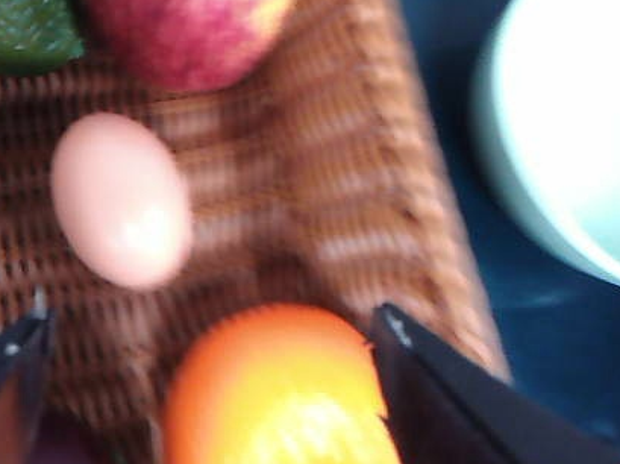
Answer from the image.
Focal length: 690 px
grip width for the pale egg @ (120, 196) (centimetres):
4.2
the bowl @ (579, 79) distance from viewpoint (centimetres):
30.7
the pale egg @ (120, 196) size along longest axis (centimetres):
6.0
